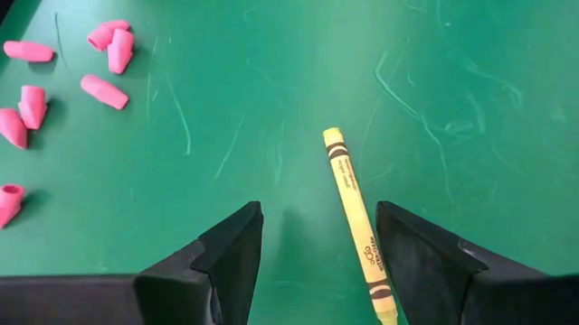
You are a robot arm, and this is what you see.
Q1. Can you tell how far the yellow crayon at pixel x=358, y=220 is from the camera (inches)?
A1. 4.8 inches

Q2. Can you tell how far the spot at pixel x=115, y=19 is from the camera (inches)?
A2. 7.4 inches

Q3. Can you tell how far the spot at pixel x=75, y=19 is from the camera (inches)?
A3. 7.6 inches

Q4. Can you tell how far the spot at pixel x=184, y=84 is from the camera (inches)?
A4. 6.4 inches

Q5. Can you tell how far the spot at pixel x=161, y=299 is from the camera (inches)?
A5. 1.6 inches

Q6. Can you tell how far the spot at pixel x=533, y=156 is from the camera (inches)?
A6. 4.7 inches

